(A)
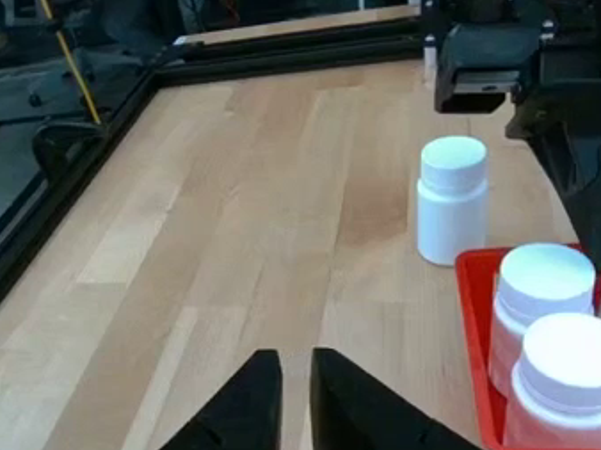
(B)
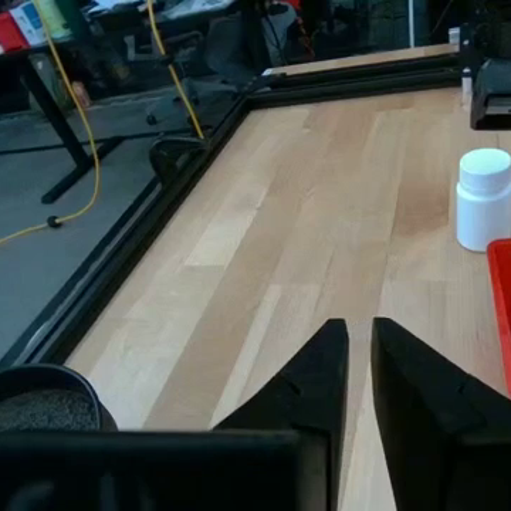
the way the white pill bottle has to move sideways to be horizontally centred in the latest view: left.
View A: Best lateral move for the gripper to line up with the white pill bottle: right.
